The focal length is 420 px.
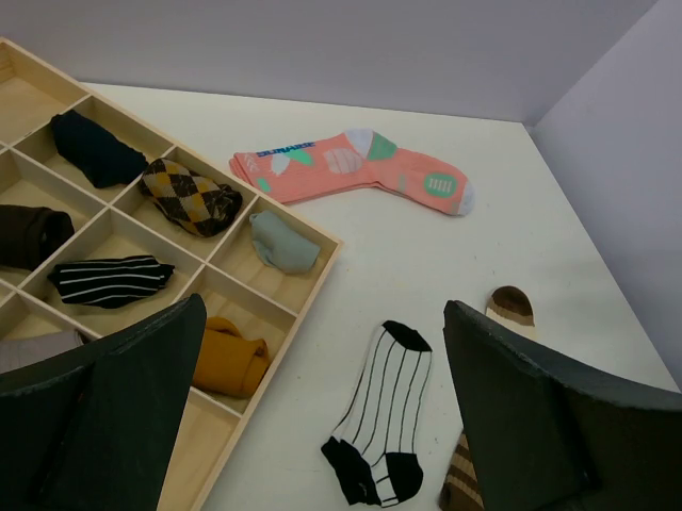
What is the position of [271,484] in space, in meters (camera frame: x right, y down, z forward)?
(-0.063, 0.211, 0.385)

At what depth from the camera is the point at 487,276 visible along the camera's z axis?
61.6 cm

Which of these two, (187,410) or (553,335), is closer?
(187,410)

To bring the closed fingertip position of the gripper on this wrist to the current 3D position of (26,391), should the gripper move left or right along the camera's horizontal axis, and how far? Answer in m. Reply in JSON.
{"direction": "left", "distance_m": 0.044}

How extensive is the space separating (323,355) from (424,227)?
0.849 feet

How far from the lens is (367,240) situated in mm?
566

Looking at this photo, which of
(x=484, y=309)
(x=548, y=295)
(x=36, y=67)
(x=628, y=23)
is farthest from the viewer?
(x=628, y=23)

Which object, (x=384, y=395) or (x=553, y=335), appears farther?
(x=553, y=335)

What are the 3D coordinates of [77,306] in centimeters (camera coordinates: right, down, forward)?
(-24.6, 4.5, 38.8)

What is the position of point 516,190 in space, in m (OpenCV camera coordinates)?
(0.318, -0.123, 0.746)

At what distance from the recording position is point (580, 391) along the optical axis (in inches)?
2.76

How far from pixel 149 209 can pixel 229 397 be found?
227mm

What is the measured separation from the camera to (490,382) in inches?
4.04

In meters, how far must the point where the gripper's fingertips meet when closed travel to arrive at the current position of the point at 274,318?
0.30

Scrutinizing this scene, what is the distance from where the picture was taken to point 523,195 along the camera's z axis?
74.7 cm

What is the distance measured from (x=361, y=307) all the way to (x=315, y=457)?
178mm

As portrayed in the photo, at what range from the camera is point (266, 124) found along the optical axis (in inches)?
23.71

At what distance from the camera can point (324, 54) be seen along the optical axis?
59.1 cm

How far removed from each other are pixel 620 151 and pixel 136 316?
813 millimetres

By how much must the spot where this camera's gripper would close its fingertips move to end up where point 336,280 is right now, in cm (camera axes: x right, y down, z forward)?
(0.2, 1.0, 36.8)

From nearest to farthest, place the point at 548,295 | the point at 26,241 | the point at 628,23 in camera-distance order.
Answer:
1. the point at 26,241
2. the point at 548,295
3. the point at 628,23

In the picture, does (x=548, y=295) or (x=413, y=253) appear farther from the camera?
(x=548, y=295)

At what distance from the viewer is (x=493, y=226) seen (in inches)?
26.58

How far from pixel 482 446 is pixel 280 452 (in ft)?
1.11

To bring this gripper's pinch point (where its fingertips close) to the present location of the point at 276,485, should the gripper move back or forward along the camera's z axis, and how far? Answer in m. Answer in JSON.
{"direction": "forward", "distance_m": 0.237}

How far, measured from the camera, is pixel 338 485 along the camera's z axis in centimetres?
40.6

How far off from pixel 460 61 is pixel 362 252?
14.76 inches
